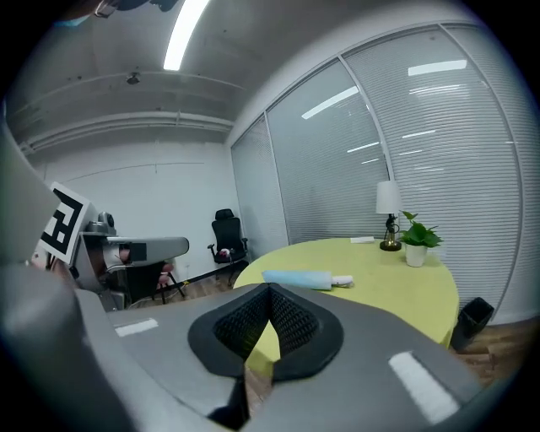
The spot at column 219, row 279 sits 2.0 m from the camera.
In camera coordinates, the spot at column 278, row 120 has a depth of 1.3 m.
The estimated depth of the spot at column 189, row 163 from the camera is 2.0 m.
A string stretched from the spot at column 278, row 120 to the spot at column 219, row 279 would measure 2.5 m.
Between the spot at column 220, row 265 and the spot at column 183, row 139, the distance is 2.5 m.
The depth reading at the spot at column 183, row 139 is 1.9 m.
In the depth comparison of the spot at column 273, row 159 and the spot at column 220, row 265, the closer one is the spot at column 273, row 159.
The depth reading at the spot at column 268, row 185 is 1.6 m.
